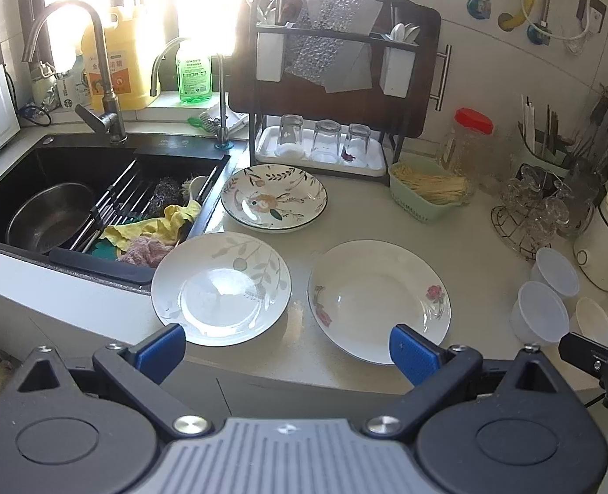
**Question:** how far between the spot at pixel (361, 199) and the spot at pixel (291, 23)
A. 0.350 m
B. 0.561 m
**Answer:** A

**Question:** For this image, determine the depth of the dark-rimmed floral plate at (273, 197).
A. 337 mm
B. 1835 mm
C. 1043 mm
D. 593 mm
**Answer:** D

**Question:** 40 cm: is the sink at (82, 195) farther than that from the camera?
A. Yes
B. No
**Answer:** A

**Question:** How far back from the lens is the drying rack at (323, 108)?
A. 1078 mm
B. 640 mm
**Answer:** B

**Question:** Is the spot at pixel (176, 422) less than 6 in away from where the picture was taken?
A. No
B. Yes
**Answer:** B

